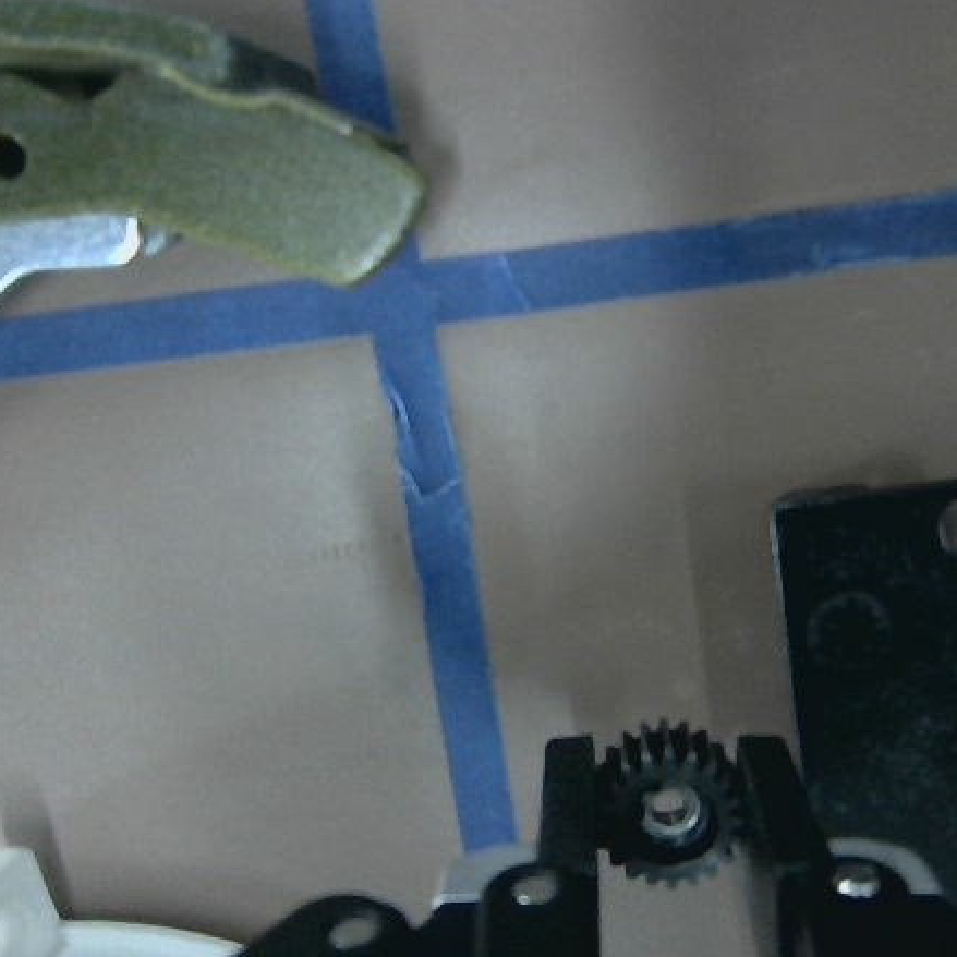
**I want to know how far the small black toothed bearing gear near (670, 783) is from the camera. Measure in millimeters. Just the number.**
142

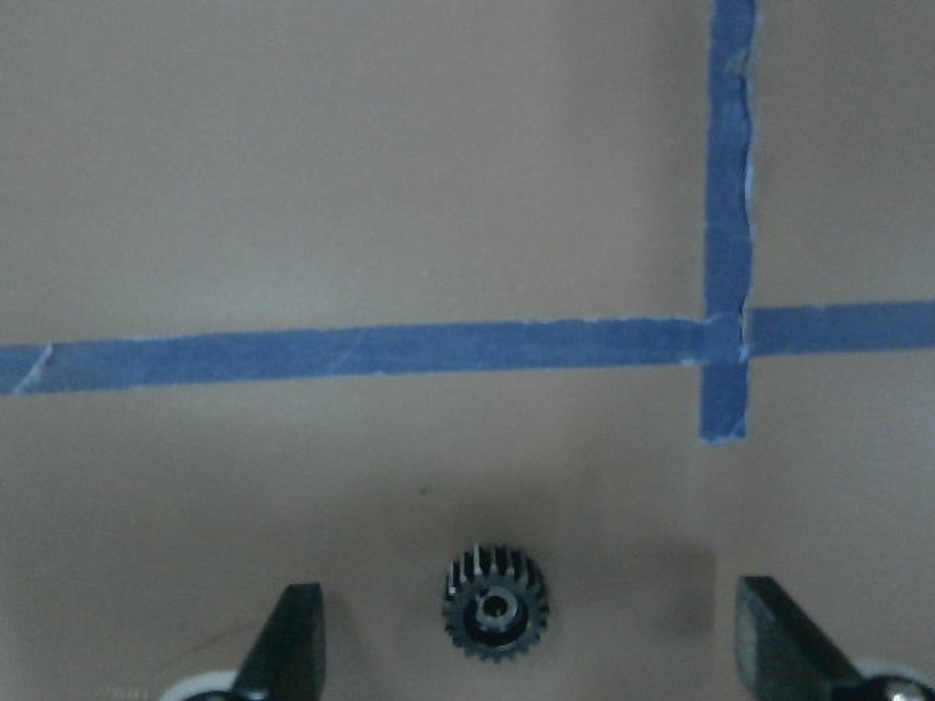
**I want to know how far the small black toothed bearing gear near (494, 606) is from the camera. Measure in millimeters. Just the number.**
140

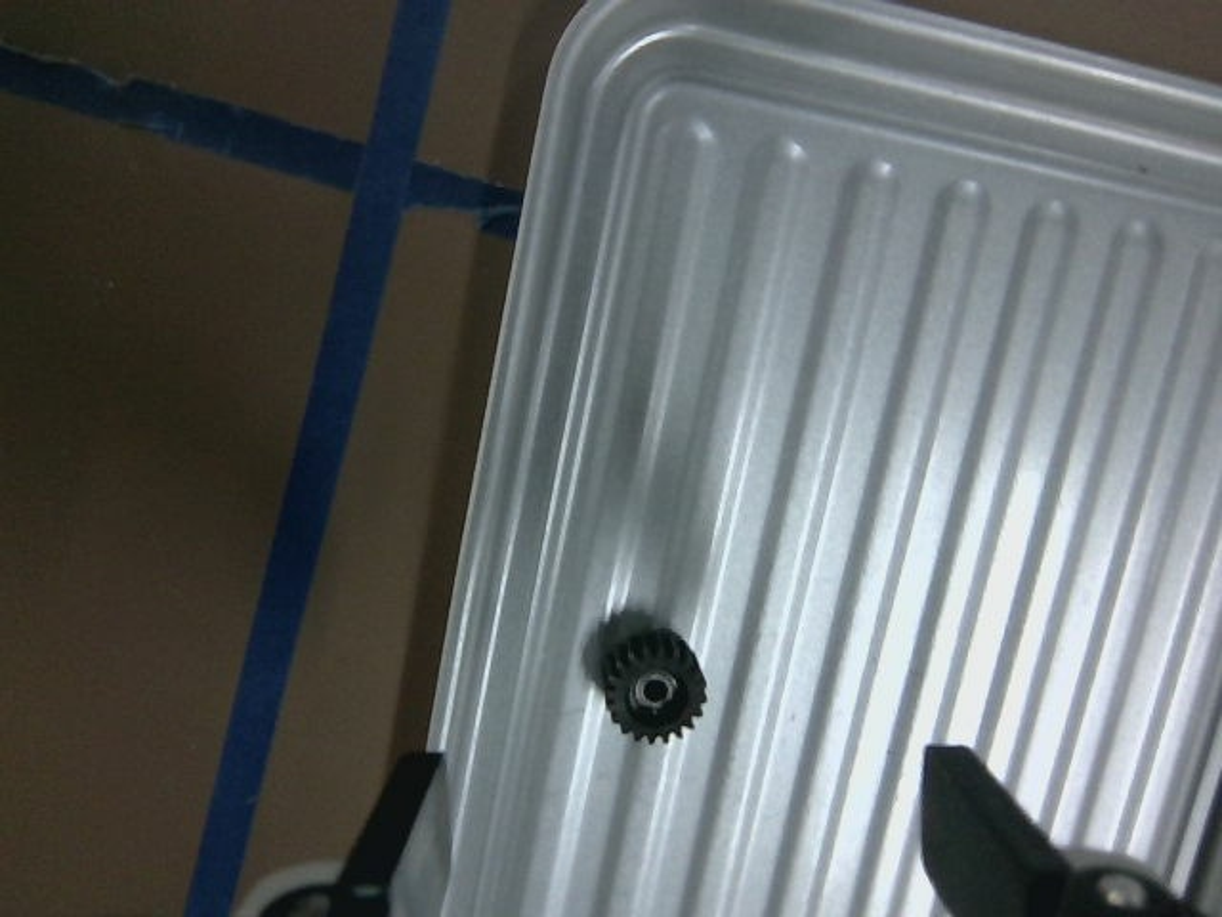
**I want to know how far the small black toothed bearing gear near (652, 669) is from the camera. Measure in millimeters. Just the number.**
182

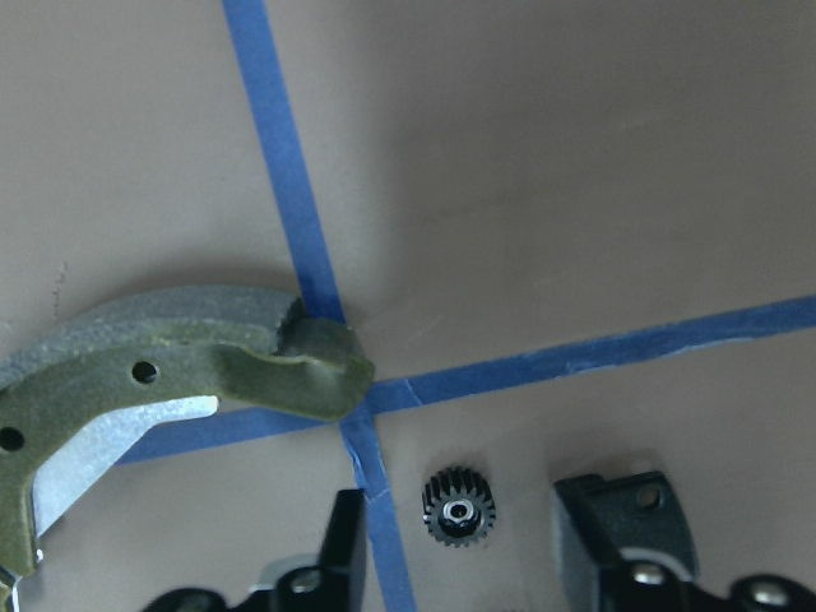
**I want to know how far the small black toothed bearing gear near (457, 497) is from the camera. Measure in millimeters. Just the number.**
186

